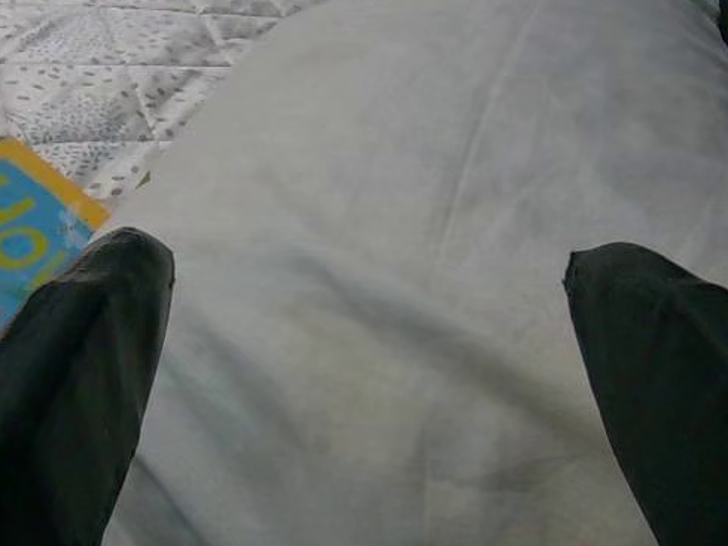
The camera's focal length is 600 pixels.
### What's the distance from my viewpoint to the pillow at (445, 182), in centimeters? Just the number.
21.4

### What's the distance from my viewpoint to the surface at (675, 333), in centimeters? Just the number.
7.6

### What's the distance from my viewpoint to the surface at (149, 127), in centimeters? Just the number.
44.6

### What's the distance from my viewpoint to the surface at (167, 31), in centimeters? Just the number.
54.0

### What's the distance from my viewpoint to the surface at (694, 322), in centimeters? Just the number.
7.4

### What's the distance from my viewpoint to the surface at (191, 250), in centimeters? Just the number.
21.6

